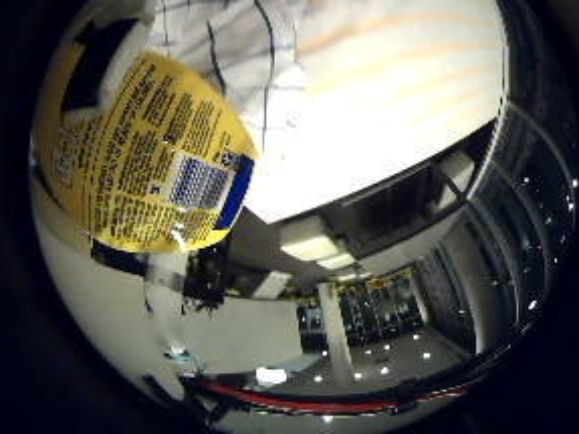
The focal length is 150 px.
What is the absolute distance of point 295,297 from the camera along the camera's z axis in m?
5.189

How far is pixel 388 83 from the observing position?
14.7 cm

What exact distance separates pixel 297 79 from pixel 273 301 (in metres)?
3.650

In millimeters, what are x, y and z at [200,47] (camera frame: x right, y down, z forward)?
(-96, -150, 72)

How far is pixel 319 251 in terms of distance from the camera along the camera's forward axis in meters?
1.809

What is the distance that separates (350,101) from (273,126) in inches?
5.21

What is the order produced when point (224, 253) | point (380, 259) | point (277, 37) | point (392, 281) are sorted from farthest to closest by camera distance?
point (392, 281) → point (224, 253) → point (380, 259) → point (277, 37)

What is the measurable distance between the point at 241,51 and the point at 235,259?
2.880 meters

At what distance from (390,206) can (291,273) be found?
2672mm

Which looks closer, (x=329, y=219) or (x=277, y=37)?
(x=277, y=37)

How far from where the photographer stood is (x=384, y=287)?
437.6cm

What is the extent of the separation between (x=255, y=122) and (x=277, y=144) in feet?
0.148

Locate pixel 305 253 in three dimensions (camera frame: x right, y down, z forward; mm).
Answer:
(180, 429, 1810)

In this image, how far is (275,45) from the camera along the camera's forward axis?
0.260 feet

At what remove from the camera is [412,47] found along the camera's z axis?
0.083m

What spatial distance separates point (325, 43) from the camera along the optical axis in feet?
0.345

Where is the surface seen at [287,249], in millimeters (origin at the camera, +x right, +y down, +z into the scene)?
(-23, 341, 1637)

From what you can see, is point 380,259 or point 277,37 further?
point 380,259

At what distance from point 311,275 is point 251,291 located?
61.83 inches

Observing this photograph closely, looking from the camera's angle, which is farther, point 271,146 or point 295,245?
point 295,245

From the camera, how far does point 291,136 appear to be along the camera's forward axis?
0.195m

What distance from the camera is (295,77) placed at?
13.1 centimetres

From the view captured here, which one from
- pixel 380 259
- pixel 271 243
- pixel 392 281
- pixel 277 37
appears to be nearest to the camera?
pixel 277 37
